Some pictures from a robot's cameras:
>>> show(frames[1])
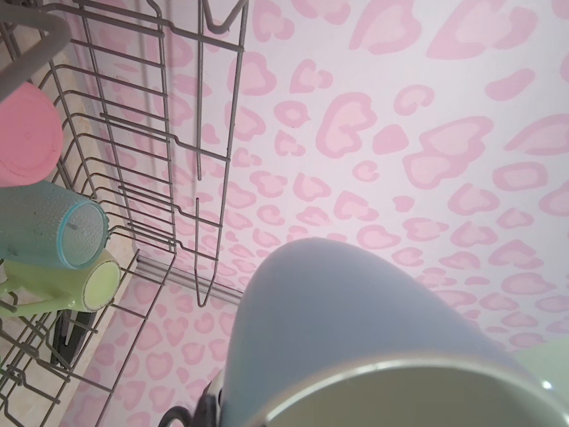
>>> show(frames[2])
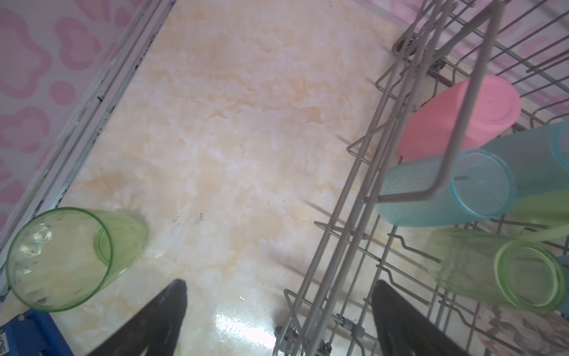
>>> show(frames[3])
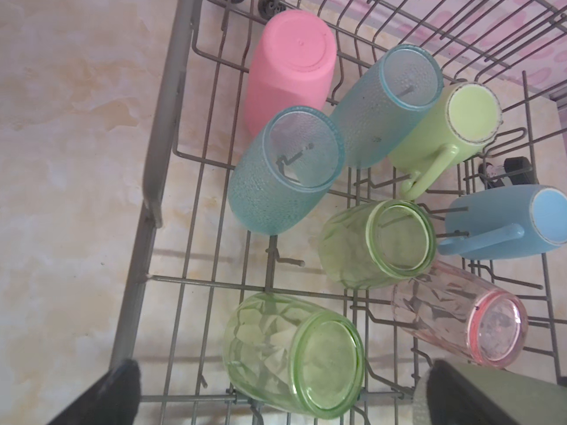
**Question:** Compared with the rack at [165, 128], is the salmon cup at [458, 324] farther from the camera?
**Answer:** yes

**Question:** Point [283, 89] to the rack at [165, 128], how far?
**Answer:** About 13.9 centimetres.

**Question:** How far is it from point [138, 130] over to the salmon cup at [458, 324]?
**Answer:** That's roughly 34.9 centimetres.

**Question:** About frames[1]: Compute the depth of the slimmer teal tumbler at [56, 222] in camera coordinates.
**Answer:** 22.3 centimetres, roughly.

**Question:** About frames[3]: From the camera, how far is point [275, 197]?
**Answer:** The depth is 20.4 centimetres.

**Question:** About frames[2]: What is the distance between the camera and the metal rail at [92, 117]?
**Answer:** Looks like 31.6 centimetres.

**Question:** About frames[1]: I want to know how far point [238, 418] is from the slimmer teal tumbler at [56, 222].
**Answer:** 23.1 centimetres

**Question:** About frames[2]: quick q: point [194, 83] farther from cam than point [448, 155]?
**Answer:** yes

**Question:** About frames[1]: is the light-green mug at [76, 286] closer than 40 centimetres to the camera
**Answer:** yes

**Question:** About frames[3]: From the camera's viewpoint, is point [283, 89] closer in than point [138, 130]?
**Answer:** yes

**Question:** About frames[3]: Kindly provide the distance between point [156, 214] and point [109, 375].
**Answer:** ~6.9 centimetres

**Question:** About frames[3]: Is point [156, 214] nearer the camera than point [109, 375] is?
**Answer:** no

